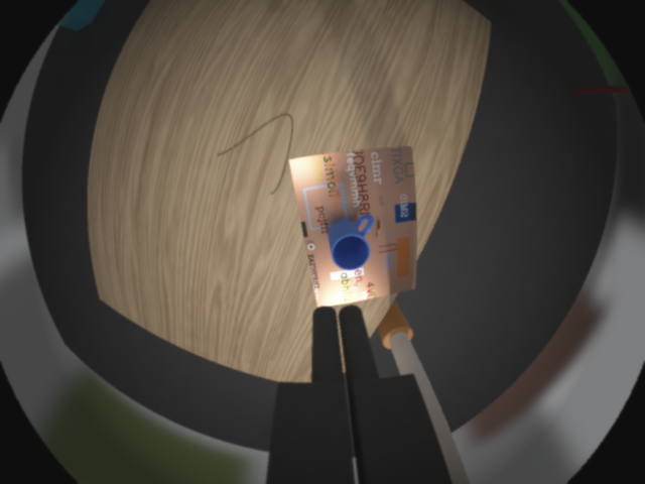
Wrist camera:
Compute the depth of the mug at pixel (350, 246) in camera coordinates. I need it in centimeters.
44.5 cm
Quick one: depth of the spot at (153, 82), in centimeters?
28.9 cm
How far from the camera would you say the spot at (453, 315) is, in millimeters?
1356 mm
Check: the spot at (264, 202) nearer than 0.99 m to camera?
yes
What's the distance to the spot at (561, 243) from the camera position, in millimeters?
1216 mm
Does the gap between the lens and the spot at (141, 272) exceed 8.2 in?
yes
